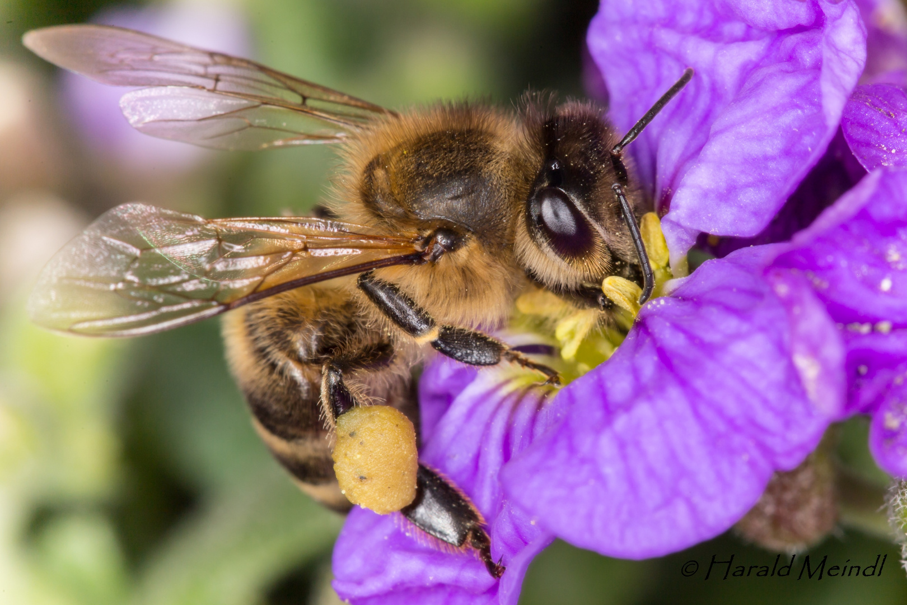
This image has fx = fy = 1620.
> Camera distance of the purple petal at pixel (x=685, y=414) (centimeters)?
3.2
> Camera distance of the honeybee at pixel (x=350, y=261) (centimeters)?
3.6
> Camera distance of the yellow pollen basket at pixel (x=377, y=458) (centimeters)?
3.7
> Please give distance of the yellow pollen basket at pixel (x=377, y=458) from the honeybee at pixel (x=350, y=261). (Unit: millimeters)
5
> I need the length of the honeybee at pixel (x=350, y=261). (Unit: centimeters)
1.3
